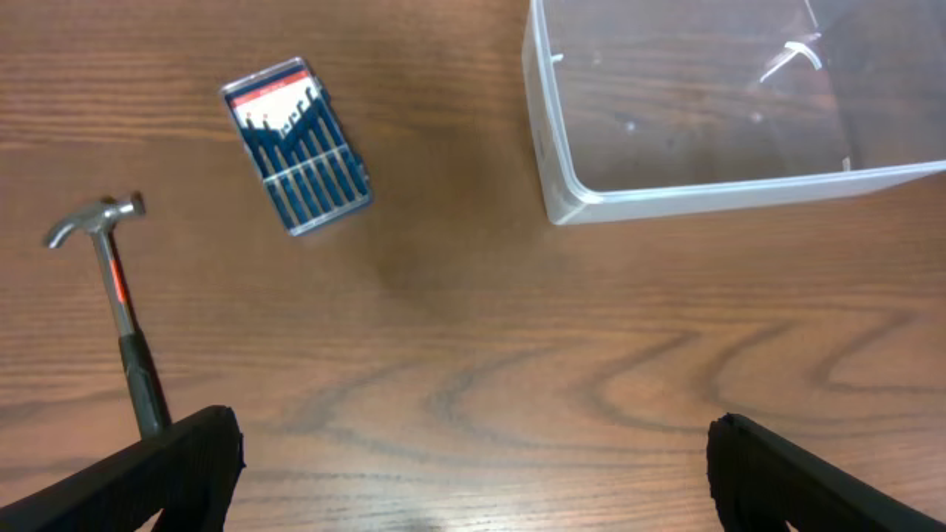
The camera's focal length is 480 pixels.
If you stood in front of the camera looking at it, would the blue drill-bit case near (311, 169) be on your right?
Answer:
yes
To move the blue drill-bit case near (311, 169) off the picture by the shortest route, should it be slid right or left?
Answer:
left
